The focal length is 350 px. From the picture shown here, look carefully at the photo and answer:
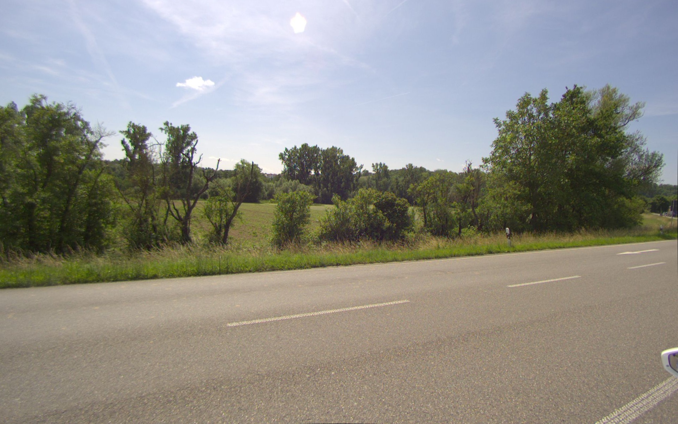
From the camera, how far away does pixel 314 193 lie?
52.6 feet

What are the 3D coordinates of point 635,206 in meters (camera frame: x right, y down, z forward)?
(46.58, -1.27, 55.14)

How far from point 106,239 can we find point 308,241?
30.9 ft

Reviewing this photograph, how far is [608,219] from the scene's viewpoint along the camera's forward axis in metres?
39.8

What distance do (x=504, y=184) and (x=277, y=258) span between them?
23383mm

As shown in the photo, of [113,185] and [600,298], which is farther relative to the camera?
[113,185]

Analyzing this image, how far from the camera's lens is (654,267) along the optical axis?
10252 millimetres

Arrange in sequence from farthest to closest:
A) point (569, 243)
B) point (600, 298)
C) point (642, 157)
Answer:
point (642, 157), point (569, 243), point (600, 298)

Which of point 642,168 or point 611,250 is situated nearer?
point 611,250

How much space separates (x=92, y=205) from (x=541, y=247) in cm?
1899

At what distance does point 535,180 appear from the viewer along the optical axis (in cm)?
3075

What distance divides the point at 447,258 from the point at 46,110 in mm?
15970

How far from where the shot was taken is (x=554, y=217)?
30.4 m

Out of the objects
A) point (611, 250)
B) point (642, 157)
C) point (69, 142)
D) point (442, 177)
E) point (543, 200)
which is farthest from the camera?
point (642, 157)

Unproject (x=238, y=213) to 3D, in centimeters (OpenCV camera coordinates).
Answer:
(-498, -6, 1689)

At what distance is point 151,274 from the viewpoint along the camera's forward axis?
7.89m

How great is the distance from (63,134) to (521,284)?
15803 millimetres

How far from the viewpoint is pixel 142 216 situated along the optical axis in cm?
1473

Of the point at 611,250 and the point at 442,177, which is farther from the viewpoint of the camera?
the point at 442,177

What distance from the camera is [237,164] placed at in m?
16.0

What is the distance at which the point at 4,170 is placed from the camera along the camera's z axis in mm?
12119

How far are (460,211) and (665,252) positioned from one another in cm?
1050

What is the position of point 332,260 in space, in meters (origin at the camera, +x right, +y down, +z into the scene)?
(-0.27, 1.31, 10.39)
